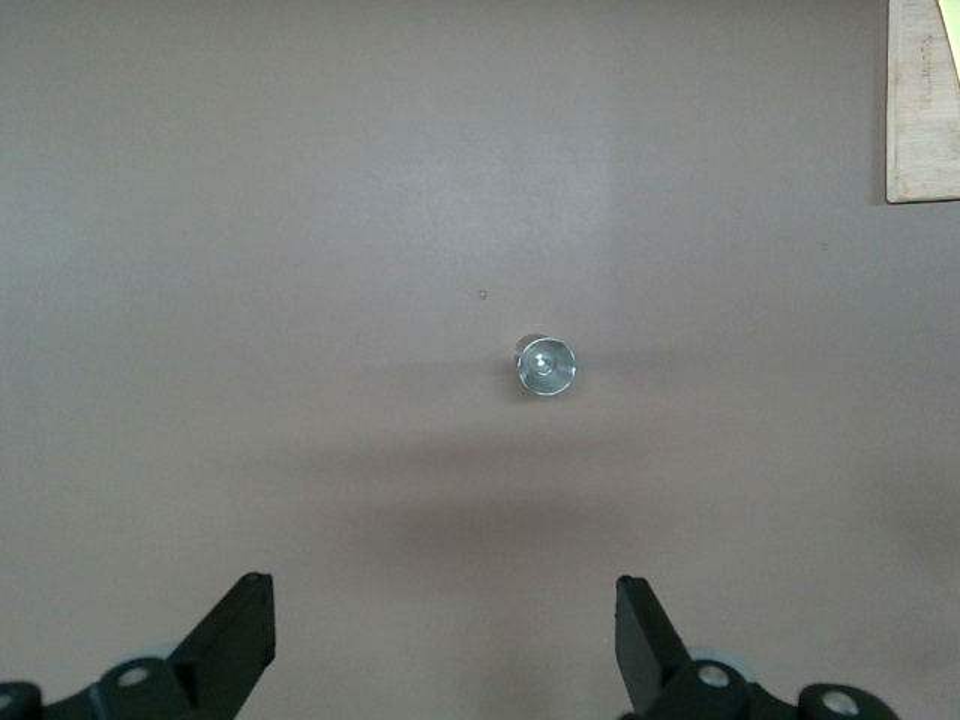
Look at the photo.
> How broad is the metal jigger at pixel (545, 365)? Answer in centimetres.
Best guess: 4.9 centimetres.
